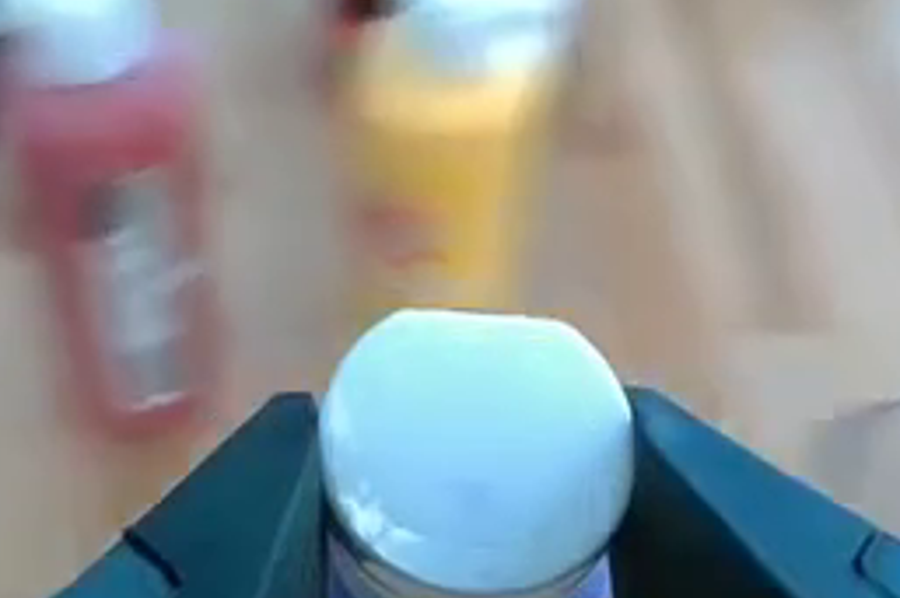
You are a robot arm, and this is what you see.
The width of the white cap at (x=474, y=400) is 25 mm.
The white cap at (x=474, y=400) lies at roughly 92 mm from the camera.
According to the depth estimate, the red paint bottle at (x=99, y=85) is 268 mm from the camera.
